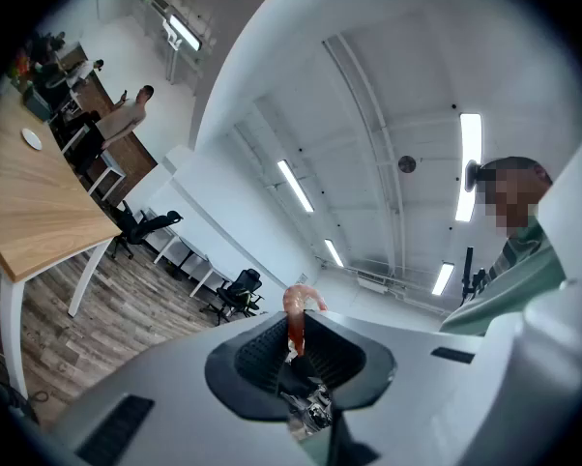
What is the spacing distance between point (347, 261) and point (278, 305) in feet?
9.137

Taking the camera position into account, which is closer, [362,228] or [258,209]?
[362,228]

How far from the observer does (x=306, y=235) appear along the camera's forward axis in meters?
4.652

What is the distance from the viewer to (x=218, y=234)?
3347 mm

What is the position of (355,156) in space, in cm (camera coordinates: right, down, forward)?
(108.3, -131.1, 218.6)

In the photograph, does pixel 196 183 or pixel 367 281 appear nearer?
pixel 196 183

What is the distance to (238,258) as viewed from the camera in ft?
12.223

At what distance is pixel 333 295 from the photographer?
485.9cm

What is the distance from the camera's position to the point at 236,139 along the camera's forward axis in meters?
3.061

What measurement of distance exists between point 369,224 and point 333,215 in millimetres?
956

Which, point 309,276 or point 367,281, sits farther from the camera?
point 309,276

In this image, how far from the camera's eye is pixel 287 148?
2.657 metres

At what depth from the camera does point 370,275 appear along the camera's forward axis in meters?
4.166

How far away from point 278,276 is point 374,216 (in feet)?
10.786

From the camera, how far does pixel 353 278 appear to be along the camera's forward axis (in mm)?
4899

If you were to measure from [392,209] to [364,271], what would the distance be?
220.9 centimetres

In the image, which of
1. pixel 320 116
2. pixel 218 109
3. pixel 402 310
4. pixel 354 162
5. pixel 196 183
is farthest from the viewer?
pixel 402 310

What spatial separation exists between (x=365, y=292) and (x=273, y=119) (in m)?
5.399

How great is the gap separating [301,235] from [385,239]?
266.2cm

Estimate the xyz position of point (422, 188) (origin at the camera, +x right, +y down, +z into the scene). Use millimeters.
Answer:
(2136, -746, 1820)

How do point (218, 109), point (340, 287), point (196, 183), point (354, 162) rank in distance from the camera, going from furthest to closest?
point (340, 287)
point (196, 183)
point (354, 162)
point (218, 109)

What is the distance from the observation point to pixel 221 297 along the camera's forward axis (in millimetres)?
2229

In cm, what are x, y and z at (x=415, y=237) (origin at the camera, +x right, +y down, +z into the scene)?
(265.6, 8.0, 254.4)
